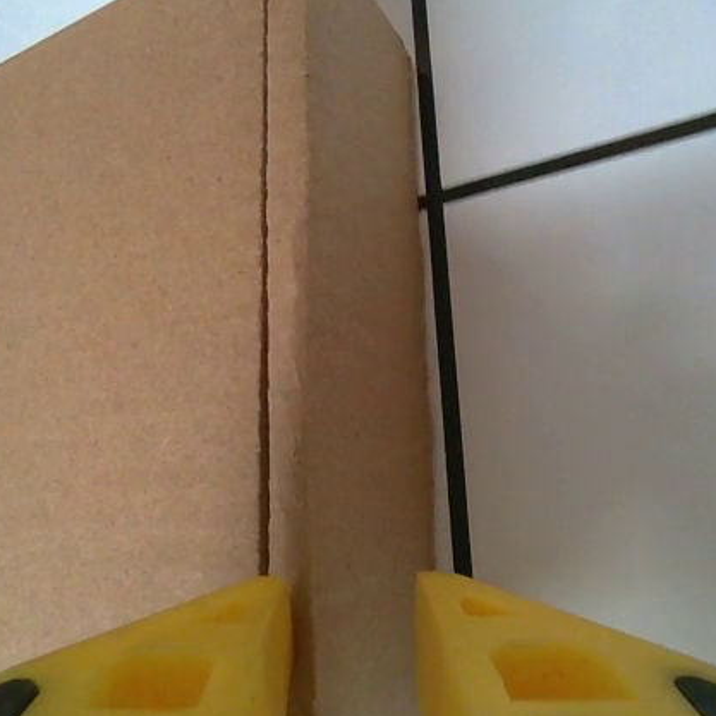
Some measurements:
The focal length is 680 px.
Going by the hand-eye camera, the hand must shift toward the cardboard at column 105, row 297 up.
The estimated depth of the cardboard at column 105, row 297 from the camera is 5.1 inches.
Relative to the end effector, the cardboard at column 105, row 297 falls on the left.
